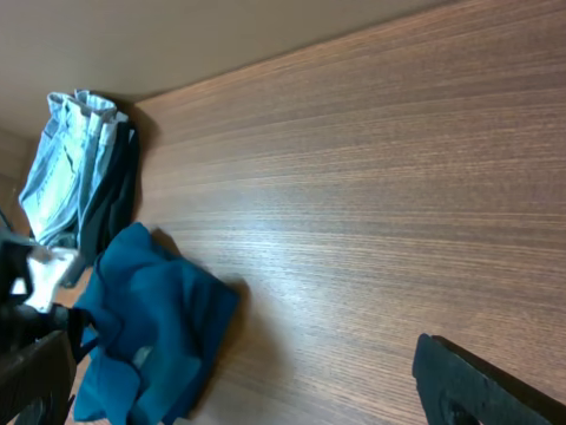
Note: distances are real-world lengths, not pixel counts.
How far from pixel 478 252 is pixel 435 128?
0.117 metres

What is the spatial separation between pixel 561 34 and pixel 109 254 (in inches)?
19.59

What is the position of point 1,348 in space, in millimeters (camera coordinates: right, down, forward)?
(-250, 121, 318)

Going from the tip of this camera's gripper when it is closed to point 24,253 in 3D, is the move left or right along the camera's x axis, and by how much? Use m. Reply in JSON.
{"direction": "left", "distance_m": 0.222}

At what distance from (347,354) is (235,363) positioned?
0.130 m

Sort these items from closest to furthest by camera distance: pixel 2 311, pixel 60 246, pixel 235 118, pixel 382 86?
pixel 2 311 → pixel 382 86 → pixel 235 118 → pixel 60 246

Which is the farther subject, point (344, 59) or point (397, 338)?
point (344, 59)

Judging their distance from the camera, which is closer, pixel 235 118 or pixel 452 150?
pixel 452 150

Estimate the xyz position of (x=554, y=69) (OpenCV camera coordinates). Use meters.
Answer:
(0.214, -0.113, 0.317)

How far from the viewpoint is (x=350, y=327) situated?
1.153 ft

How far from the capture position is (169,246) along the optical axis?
51.6cm

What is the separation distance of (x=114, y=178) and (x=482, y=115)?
19.68 inches

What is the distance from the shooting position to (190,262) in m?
0.483

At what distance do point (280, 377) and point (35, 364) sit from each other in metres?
0.333

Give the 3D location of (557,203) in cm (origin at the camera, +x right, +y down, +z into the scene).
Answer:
(19.9, -0.6, 29.3)

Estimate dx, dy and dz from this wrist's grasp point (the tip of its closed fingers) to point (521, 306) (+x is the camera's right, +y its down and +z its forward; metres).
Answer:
(0.179, 0.033, 0.194)

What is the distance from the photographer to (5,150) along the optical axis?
35.21 inches

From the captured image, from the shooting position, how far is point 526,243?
0.297 metres

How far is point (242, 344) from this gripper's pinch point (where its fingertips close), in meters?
0.336

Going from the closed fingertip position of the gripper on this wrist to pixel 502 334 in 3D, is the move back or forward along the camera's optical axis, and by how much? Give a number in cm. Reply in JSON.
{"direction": "forward", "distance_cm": 19.5}

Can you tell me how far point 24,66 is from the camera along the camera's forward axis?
22.95 inches

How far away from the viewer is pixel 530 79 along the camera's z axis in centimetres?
32.4

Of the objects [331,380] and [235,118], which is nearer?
[331,380]

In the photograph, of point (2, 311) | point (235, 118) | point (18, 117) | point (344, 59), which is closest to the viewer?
point (2, 311)

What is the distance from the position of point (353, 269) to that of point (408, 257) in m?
0.051

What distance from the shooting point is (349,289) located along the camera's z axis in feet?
1.184

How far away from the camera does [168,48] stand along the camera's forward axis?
0.500 meters
